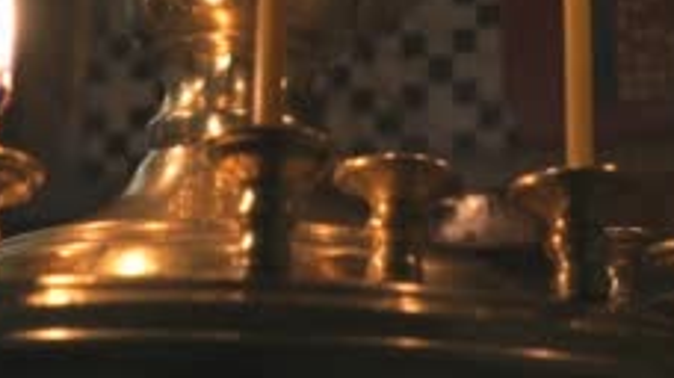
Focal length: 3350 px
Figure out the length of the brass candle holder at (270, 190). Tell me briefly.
Estimated 39 mm.
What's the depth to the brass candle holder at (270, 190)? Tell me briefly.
About 844 mm from the camera.
